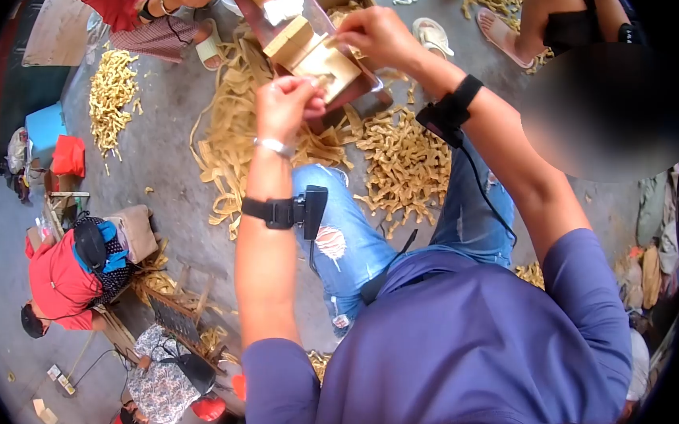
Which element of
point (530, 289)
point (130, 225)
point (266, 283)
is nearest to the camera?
point (530, 289)

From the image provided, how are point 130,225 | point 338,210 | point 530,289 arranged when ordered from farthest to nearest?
1. point 130,225
2. point 338,210
3. point 530,289

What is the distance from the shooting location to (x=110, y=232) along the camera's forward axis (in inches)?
30.39

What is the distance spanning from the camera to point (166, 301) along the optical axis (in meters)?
0.817

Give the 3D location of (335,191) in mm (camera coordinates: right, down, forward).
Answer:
(-7, -31, 364)

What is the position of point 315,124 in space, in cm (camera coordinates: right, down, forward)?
(-6.8, -25.6, 67.9)

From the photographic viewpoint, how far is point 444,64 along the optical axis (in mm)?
220

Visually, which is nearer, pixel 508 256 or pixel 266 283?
pixel 266 283

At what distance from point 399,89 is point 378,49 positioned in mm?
509

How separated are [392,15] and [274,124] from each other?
7.80 inches

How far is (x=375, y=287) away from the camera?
0.400m

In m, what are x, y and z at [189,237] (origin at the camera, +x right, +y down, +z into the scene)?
(-0.746, 0.125, 1.054)

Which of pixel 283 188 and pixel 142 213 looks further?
pixel 142 213

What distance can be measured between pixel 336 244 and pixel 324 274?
0.268 feet

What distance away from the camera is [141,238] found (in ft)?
2.956

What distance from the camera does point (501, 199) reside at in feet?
1.119

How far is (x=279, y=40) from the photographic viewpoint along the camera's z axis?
0.262 metres

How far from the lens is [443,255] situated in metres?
0.392

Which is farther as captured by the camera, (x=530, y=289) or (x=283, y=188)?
(x=283, y=188)

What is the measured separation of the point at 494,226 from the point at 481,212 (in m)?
0.038

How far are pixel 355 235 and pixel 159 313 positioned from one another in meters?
1.149

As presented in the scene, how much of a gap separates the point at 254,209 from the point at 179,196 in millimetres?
951

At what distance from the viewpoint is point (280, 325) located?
0.914 ft
